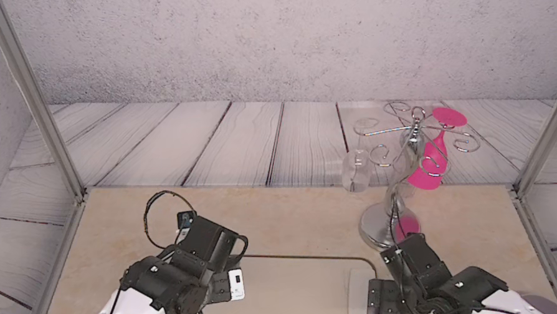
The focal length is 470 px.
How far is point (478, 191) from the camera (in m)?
1.246
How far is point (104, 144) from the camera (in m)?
1.173
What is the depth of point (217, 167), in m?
1.228
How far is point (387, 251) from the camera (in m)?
0.668
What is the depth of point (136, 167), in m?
1.231
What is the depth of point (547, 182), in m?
1.176
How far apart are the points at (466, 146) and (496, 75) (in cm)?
23.7
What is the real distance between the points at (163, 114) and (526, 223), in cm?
93.7
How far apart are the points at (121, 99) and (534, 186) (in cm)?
106.1
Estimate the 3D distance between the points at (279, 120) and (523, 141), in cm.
61.2
